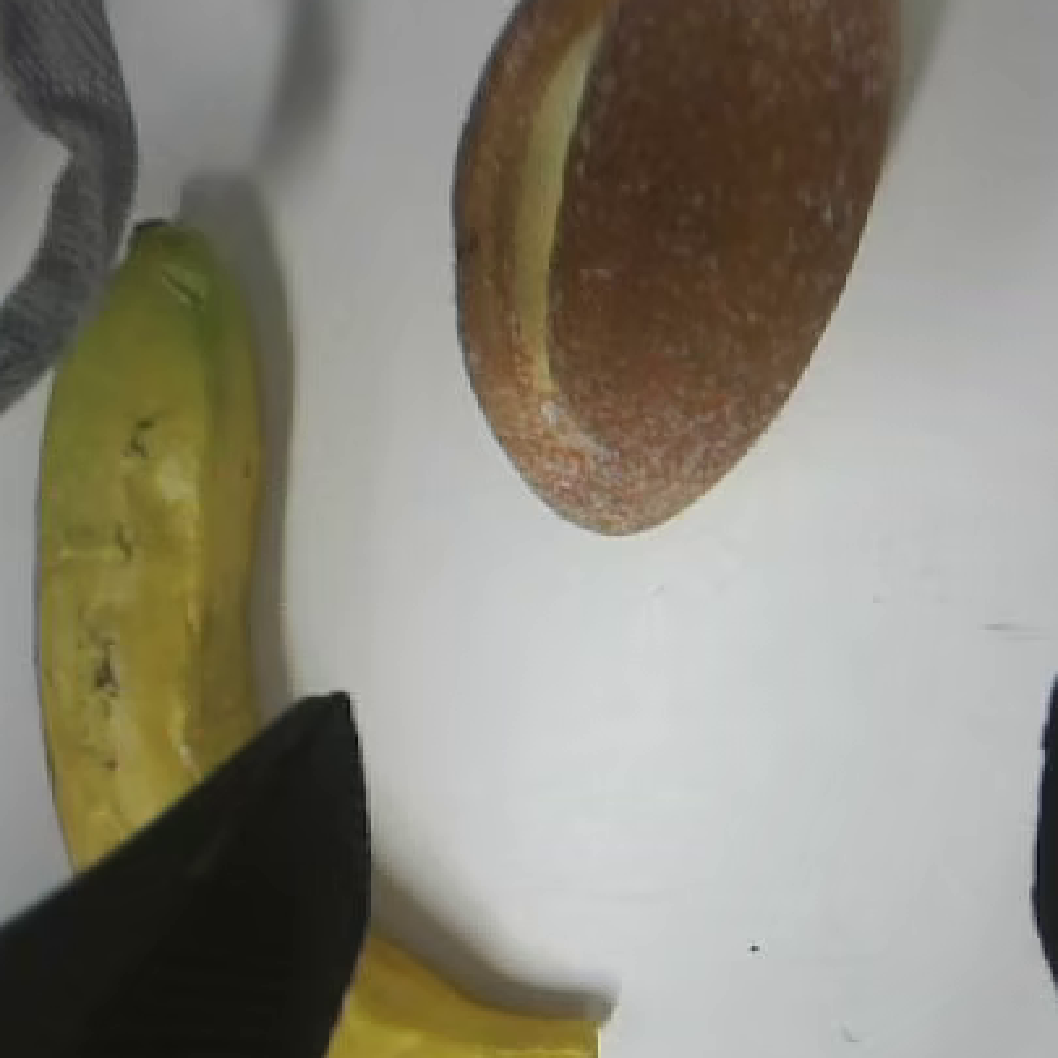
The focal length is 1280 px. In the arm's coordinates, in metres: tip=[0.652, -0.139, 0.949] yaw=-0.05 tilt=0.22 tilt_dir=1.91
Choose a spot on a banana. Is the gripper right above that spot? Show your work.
Banana: at (144, 586)
Spot straight below the gripper: (747, 479)
Error right in the image ≈ -0.117 m
Error up in the image ≈ -0.019 m
Image right, in the arm's axes = (cos(yaw), sin(yaw)) = (cos(-0.05), sin(-0.05)) = (0.999, -0.050)
Image up, in the arm's axes = (-sin(yaw), cos(yaw)) = (0.050, 0.999)
Move = error right * image right + error up * image up = -0.117 * (0.999, -0.050) + (-0.019) * (0.050, 0.999) = (-0.118, -0.013) m
Goal = tip + move = (0.652, -0.139) + (-0.118, -0.013) = (0.534, -0.152) m
Distance to move = sqrt((-0.118)^2 + (-0.013)^2) = 0.119 m
Lined up (within 0.02 m)? 0.119 >= 0.02, so no
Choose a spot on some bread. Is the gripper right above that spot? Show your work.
Bread: at (677, 207)
Spot straight below the gripper: (747, 479)
Error right in the image ≈ -0.010 m
Error up in the image ≈ 0.054 m
Image right, in the arm's axes = (cos(yaw), sin(yaw)) = (cos(-0.05), sin(-0.05)) = (0.999, -0.050)
Image up, in the arm's axes = (-sin(yaw), cos(yaw)) = (0.050, 0.999)
Move = error right * image right + error up * image up = -0.010 * (0.999, -0.050) + 0.054 * (0.050, 0.999) = (-0.007, 0.054) m
Goal = tip + move = (0.652, -0.139) + (-0.007, 0.054) = (0.645, -0.085) m
Distance to move = sqrt((-0.007)^2 + 0.054^2) = 0.054 m
Lined up (within 0.02 m)? 0.054 >= 0.02, so no
